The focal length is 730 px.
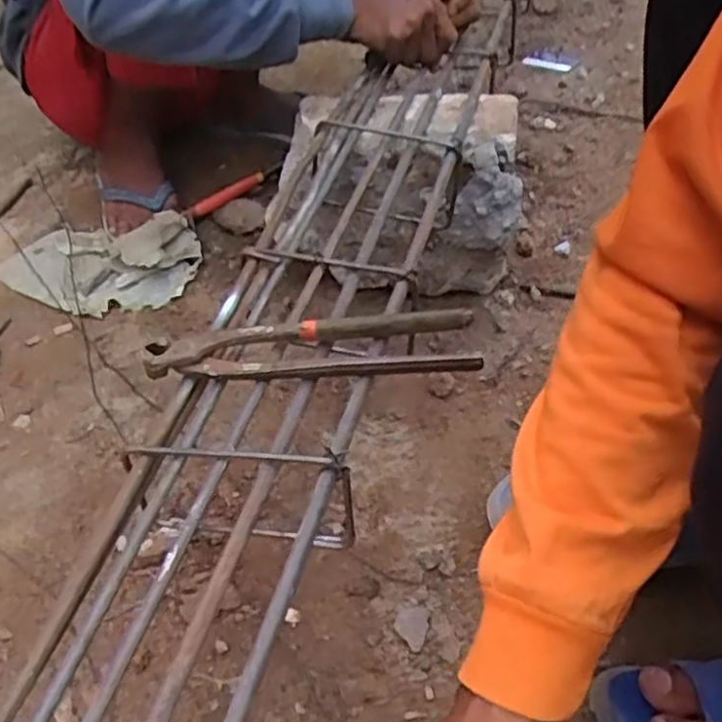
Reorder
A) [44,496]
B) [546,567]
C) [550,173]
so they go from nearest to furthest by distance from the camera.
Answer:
1. [546,567]
2. [44,496]
3. [550,173]

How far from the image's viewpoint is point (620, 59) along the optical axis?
3.983 feet

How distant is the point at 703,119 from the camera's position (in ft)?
1.02

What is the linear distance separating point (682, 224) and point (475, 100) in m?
0.45

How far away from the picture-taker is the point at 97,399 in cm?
74.7

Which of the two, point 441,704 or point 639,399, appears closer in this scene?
point 639,399

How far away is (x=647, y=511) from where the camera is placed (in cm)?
34.5

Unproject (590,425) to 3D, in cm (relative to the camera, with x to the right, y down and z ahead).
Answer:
(10.4, 2.9, 34.0)

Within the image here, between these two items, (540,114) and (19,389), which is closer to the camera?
(19,389)

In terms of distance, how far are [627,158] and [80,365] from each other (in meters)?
0.75

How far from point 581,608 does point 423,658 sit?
246 mm

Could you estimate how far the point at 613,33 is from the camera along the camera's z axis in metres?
1.29

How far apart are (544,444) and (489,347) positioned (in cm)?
42.4

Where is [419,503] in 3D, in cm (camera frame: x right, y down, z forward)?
(5.0, 12.3, 64.0)

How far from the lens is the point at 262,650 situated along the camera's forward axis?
0.36 meters

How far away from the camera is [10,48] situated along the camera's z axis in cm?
91.0

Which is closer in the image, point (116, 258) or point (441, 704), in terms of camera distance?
point (441, 704)

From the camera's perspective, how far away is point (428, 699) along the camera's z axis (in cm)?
52.2

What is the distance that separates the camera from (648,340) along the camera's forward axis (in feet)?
1.11

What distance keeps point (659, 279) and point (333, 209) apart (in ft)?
1.54

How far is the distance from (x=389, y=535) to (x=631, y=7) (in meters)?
1.17

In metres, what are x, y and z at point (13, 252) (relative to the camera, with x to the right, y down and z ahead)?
(-0.448, -0.139, 0.921)

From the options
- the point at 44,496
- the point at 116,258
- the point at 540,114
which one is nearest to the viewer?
the point at 44,496
